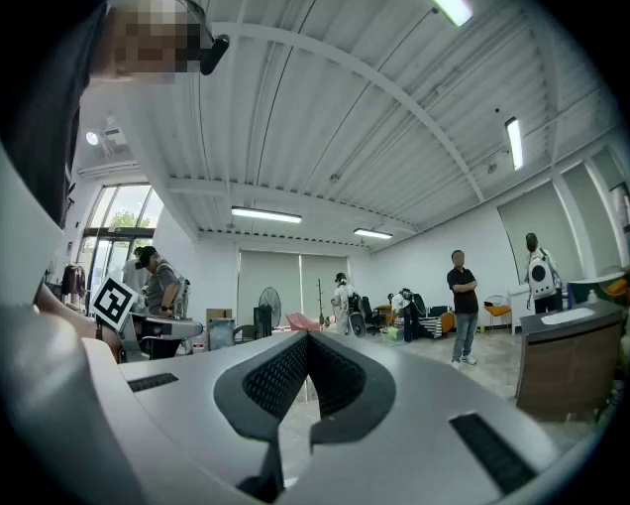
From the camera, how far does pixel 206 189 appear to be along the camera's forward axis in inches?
69.19

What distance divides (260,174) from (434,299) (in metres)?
4.581

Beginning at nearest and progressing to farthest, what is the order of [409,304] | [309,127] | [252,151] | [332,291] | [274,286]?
[309,127]
[252,151]
[409,304]
[274,286]
[332,291]

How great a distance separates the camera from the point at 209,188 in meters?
1.781

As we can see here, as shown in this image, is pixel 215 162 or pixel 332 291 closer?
pixel 215 162

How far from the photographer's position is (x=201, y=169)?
5.287ft

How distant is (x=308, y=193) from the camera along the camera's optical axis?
7.910ft

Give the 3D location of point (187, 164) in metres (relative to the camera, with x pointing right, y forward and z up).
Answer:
(-1.678, 1.465, 1.191)

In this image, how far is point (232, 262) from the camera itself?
11.560 feet

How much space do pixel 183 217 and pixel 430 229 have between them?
5707 mm

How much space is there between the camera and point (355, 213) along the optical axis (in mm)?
2795

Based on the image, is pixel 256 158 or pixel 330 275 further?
pixel 330 275

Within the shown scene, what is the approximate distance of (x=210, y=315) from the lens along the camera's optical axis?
2.733 meters

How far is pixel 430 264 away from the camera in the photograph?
3.357 metres

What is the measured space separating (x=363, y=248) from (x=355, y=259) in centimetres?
57.8

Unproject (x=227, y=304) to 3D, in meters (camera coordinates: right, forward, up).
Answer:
(-2.148, 3.238, -1.253)

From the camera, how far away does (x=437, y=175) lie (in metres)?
1.901

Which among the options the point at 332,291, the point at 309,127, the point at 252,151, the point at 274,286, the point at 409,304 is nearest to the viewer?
the point at 309,127

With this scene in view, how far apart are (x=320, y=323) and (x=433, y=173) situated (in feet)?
12.533

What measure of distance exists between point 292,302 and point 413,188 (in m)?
3.829

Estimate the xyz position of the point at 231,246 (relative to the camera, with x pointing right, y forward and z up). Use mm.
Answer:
(-2178, 3599, 167)

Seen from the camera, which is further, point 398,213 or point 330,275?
point 330,275

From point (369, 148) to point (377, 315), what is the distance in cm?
427.5
